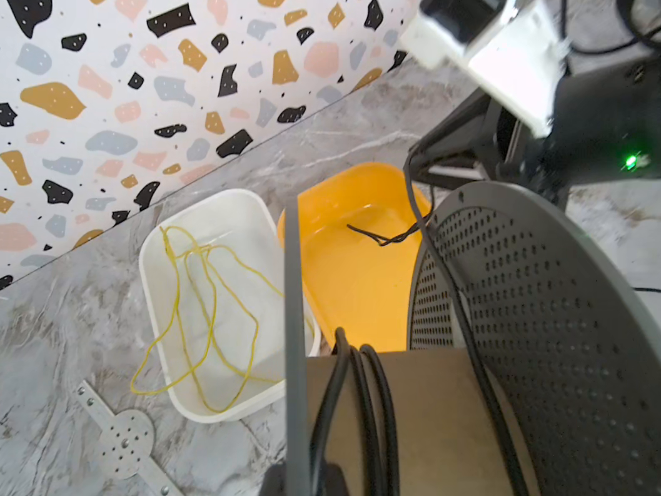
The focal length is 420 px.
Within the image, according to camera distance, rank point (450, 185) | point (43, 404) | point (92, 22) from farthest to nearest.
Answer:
point (43, 404) > point (92, 22) > point (450, 185)

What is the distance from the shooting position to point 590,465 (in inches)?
3.57

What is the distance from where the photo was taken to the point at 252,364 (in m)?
0.47

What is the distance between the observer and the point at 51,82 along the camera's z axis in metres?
0.46

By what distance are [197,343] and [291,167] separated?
0.26 meters

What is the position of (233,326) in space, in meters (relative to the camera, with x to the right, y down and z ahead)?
(-0.117, 0.088, 0.496)

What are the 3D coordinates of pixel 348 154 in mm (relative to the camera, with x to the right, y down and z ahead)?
(23, -122, 602)

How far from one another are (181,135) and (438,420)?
0.56 m

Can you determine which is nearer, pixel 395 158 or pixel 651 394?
pixel 651 394

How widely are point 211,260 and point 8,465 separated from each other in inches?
12.35

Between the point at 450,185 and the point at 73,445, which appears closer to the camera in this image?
the point at 450,185

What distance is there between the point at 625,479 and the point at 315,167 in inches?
21.42

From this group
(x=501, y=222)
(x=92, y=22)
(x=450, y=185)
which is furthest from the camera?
(x=92, y=22)

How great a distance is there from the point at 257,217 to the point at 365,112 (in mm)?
237

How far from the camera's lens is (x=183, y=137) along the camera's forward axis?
589 millimetres

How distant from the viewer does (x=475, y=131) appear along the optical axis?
25.4 centimetres

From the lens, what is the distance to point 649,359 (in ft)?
0.25

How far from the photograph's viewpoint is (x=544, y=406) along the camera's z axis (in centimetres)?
10.4

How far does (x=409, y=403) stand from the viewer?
0.12 m

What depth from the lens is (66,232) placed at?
0.59m

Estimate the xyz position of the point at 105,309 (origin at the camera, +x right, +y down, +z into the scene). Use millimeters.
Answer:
(-297, 77, 538)

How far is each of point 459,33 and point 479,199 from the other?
116 millimetres

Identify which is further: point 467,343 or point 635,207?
point 635,207
